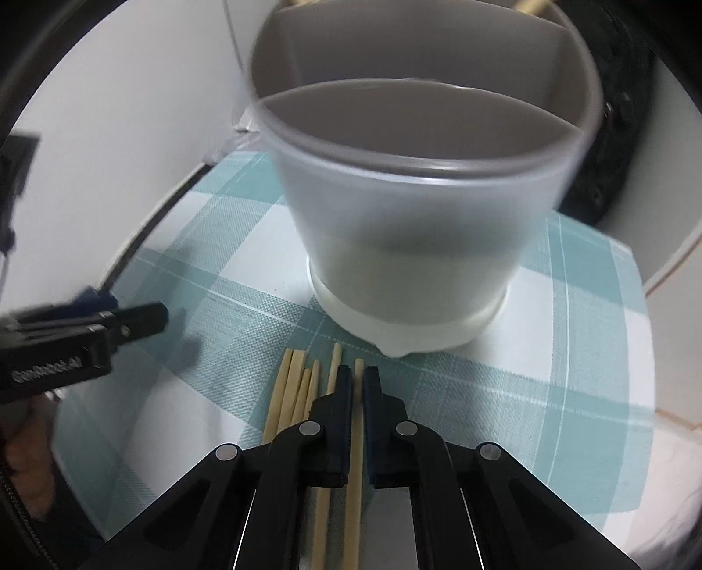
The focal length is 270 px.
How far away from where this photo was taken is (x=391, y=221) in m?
0.059

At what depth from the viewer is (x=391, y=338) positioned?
0.115 meters

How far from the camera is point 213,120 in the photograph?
83.0 cm

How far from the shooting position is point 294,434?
75 mm

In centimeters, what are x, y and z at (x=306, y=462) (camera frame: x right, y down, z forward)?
(-1.5, 4.5, 6.7)

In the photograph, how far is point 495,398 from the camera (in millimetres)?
116

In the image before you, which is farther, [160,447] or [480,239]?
[160,447]

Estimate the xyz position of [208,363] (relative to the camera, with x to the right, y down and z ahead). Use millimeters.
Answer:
(-85, 34, 133)

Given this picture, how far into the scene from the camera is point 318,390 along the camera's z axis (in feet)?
0.409

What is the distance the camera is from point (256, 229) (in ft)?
0.600

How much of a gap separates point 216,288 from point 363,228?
0.438ft

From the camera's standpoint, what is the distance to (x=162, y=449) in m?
0.106

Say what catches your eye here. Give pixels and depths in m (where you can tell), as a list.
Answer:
- white utensil holder [421, 246]: 0.065 m
- teal checked cloth [549, 395]: 0.112 m
- single chopstick [354, 474]

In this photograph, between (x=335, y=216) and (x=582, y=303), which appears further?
(x=582, y=303)

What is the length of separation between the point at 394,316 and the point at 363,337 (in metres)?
0.022

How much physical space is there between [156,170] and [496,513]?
1181 mm

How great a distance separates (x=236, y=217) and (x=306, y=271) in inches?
3.46

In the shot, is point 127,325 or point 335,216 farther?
point 127,325
